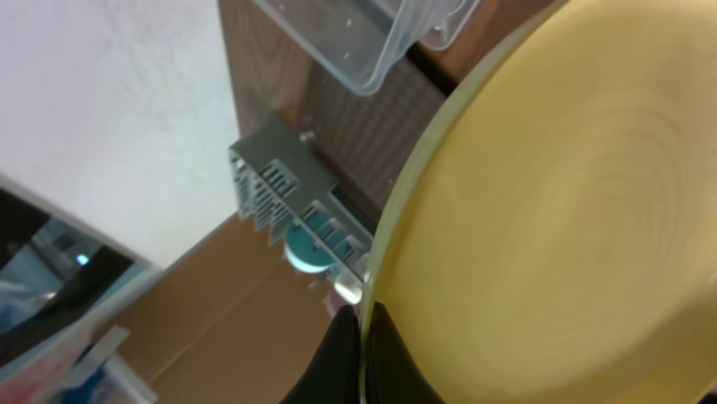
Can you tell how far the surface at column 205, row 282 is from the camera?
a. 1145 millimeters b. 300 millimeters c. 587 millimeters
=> a
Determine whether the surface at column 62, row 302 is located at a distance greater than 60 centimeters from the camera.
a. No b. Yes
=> b
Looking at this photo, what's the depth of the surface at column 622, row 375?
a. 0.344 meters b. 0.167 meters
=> b
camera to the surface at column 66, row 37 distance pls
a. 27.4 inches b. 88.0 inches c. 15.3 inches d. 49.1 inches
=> c
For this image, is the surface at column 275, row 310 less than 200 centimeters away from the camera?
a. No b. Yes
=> b
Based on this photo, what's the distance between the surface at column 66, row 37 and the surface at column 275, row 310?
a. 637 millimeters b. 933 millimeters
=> b
